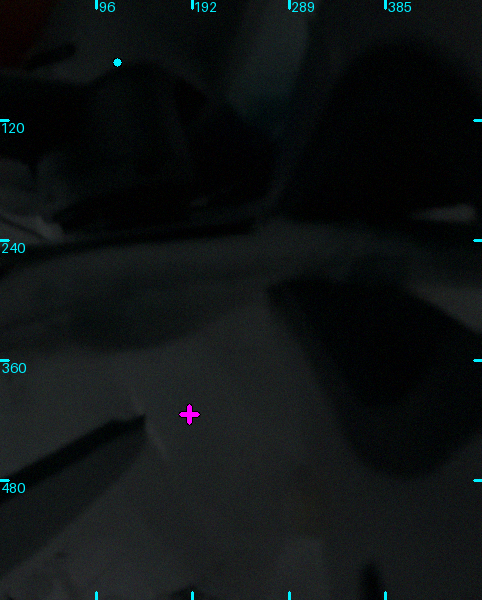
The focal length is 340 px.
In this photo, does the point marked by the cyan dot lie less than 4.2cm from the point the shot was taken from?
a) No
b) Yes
a)
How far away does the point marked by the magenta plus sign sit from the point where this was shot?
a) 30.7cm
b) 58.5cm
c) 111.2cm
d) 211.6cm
b)
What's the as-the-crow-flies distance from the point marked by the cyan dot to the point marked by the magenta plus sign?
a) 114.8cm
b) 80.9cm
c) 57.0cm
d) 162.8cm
c)
